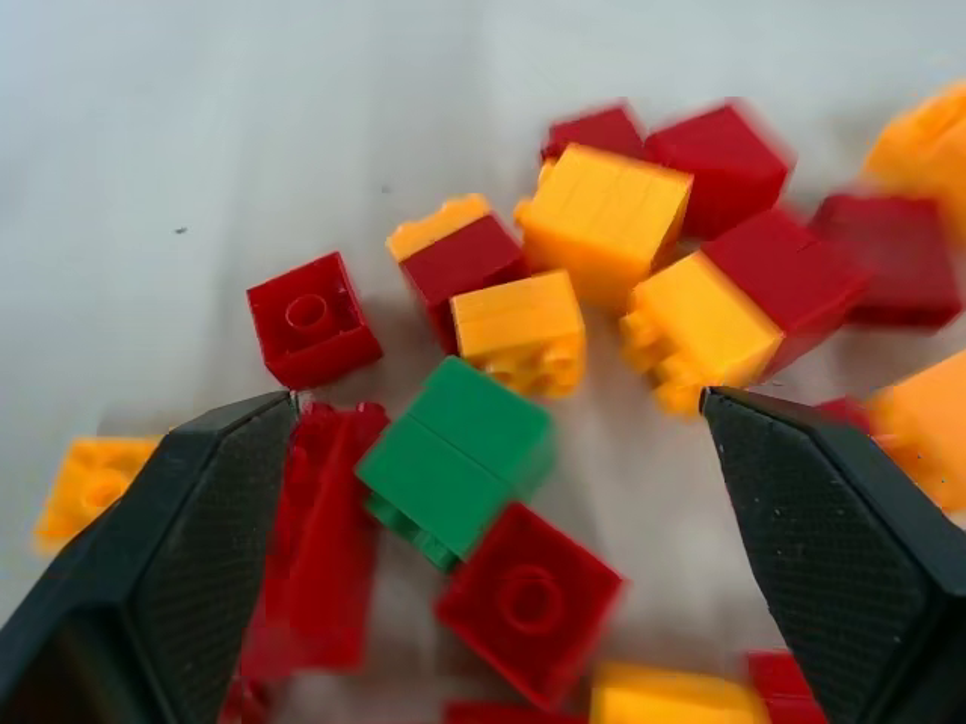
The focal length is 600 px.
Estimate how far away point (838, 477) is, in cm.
6.9
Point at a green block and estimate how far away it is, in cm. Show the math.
Position in the image: (458, 454)
Edge pixels: (400, 416), (508, 501)
Apparent size = √((508 − 400)² + (501 − 416)²) = 137 px
Physical size ≈ 3.1 cm
Depth = focal length × physical size ÷ apparent size = 600 × 3.1 ÷ 137 = 13.6 cm
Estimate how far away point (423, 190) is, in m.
0.200
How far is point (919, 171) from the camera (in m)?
0.160
